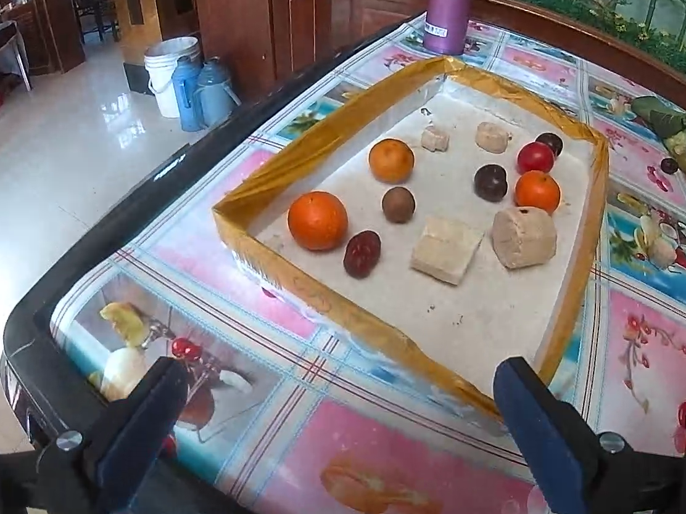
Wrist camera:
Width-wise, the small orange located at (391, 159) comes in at 3 centimetres.
